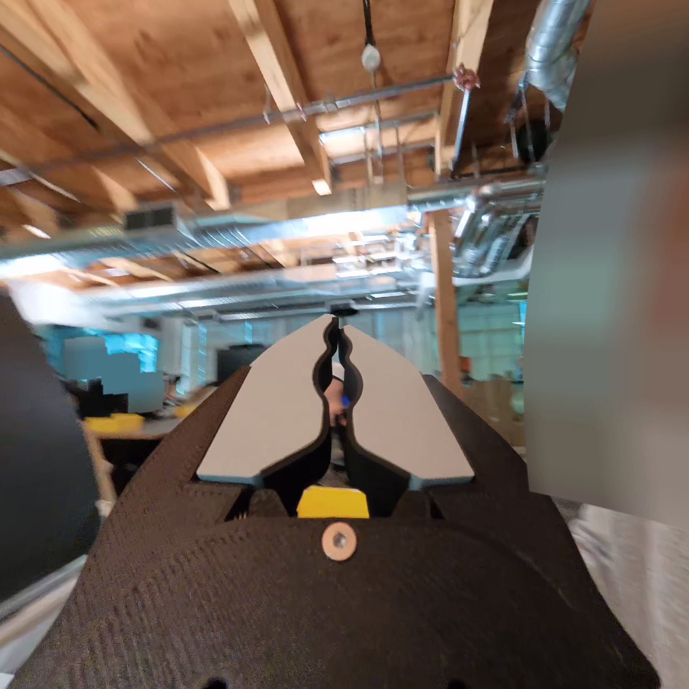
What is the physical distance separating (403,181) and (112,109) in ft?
7.60

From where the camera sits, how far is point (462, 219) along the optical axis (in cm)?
267.8

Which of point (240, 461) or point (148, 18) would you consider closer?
point (240, 461)

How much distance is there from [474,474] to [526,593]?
0.074ft

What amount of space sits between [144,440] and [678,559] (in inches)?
114.73

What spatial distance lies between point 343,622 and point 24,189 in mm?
5491

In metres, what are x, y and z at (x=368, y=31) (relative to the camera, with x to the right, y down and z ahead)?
(0.156, -2.079, 1.921)

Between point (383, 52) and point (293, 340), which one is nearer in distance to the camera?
point (293, 340)

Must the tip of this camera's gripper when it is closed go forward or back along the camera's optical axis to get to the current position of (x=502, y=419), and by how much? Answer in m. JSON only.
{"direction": "forward", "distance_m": 3.879}

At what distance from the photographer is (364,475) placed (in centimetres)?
7.2

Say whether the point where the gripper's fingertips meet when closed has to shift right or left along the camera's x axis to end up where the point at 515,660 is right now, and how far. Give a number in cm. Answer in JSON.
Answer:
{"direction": "right", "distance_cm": 2.4}

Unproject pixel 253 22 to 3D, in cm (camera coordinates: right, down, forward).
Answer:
(-50.9, -180.1, 161.7)

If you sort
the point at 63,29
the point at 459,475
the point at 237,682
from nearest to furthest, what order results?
the point at 237,682 → the point at 459,475 → the point at 63,29

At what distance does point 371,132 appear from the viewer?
2821 mm

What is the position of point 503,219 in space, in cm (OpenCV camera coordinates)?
(152.2, -120.2, 277.1)

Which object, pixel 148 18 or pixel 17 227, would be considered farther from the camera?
pixel 17 227

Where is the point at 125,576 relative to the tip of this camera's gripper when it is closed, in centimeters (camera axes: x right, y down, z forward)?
(-3.5, 4.8, -9.5)

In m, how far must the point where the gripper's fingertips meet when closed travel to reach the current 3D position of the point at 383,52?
2.93

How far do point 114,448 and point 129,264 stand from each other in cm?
400.7

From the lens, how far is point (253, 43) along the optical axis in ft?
5.63

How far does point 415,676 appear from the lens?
37mm

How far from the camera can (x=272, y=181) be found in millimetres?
3487

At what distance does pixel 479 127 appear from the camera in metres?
2.79

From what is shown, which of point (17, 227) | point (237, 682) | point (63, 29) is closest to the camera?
point (237, 682)

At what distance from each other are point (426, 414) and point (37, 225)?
5634mm

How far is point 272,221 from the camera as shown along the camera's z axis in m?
2.83

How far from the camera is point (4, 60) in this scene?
6.917 feet
